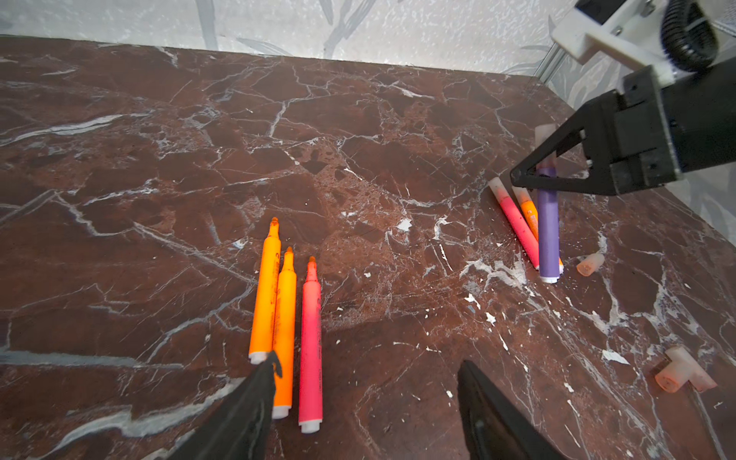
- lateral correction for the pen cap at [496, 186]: right
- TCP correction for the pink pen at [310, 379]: left 0.038 metres, down 0.081 metres
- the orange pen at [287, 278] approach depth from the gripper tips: 0.116 metres
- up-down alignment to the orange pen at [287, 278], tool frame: down 0.045 metres
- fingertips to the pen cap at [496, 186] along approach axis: 0.282 metres
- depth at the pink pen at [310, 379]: 0.181 metres
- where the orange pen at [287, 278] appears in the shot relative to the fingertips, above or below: above
